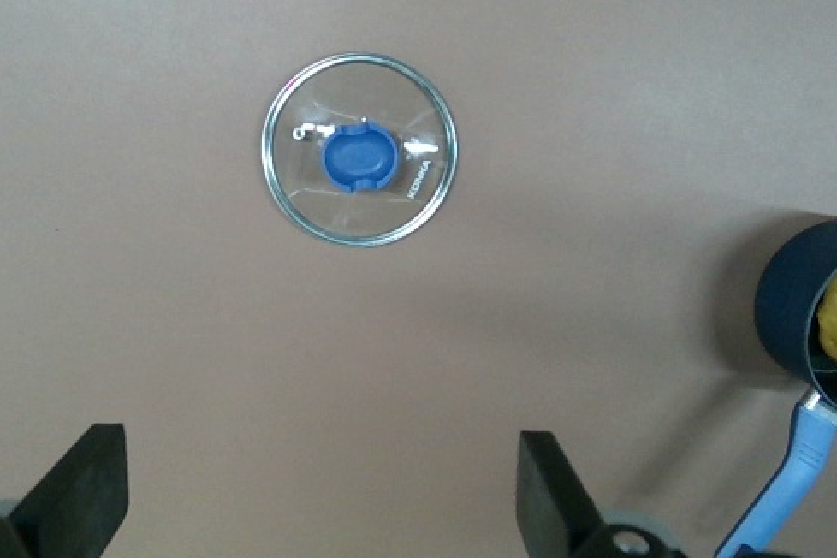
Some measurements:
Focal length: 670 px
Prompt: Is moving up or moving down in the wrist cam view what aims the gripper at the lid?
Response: up

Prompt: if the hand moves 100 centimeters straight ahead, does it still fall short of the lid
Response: No.

